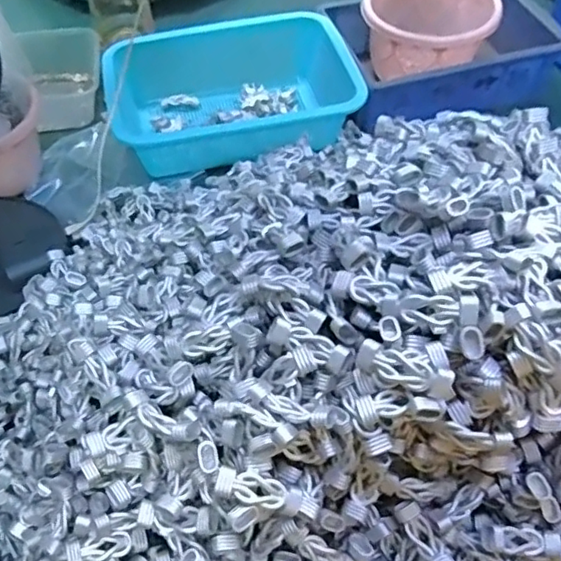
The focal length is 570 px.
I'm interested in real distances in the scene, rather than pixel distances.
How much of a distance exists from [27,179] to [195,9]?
0.409 metres

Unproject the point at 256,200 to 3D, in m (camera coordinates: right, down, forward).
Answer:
(-0.016, -0.052, 0.395)

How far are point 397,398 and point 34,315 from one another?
276 millimetres

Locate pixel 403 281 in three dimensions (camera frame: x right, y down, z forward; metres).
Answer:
(0.065, 0.001, 0.317)

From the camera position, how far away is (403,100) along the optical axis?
0.683 m

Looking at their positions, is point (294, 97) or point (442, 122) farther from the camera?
point (294, 97)

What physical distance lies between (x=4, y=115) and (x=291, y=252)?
0.392 m

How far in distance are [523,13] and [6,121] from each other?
23.20 inches

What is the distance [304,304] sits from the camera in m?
0.316

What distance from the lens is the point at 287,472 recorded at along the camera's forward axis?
11.79 inches

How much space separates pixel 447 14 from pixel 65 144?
47.8cm

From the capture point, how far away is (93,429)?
0.337m

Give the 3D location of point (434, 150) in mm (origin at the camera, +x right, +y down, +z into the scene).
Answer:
(104, -87, 418)

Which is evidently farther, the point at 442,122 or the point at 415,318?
the point at 442,122

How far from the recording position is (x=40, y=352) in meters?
0.405

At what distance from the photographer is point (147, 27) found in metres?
0.788

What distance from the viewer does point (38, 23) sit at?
0.858m

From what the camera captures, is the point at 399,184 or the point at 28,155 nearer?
the point at 399,184

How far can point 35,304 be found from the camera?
411mm

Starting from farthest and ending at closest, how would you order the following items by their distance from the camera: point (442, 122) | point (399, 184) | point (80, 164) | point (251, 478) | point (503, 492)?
point (80, 164) > point (442, 122) > point (399, 184) > point (503, 492) > point (251, 478)

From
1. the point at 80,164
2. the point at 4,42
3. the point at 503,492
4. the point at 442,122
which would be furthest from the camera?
the point at 80,164

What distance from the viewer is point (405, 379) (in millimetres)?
283

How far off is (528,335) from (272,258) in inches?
5.75
